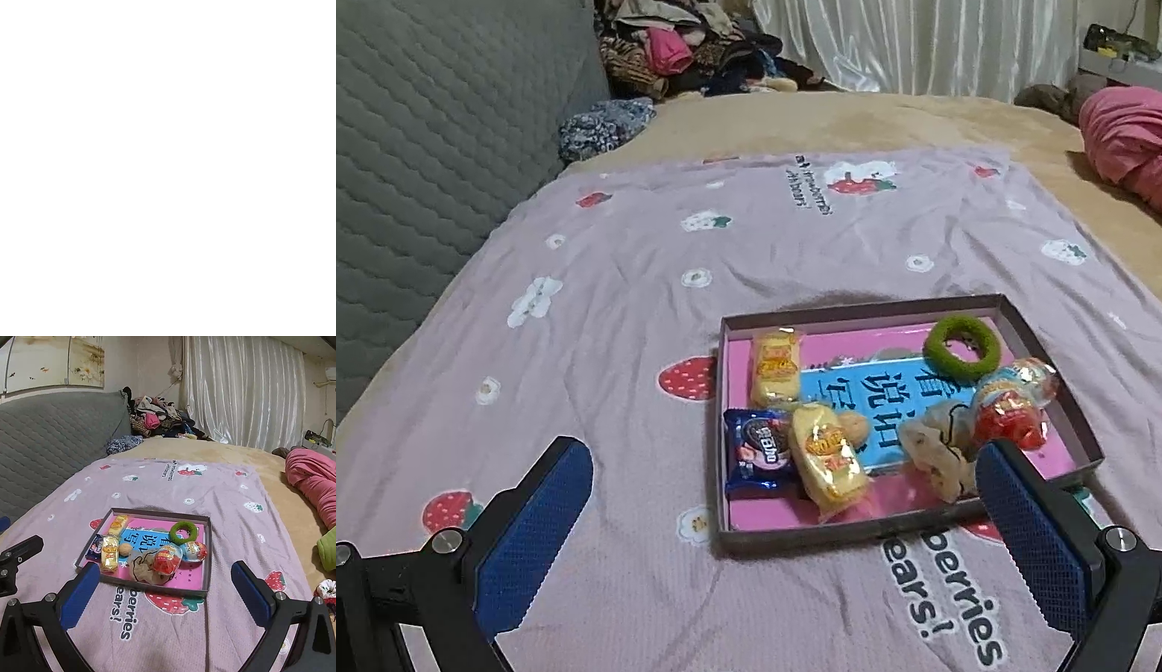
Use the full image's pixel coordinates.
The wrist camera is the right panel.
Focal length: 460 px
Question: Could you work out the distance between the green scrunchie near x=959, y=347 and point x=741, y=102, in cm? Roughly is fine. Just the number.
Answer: 123

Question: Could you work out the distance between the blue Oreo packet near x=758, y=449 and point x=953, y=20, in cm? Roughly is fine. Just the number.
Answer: 273

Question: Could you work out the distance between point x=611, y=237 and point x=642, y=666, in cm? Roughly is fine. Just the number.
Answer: 55

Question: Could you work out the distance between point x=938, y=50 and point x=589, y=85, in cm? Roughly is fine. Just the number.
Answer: 197

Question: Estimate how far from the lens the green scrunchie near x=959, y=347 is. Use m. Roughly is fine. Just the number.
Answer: 0.43

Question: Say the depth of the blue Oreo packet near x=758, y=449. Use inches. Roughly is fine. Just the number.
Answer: 13

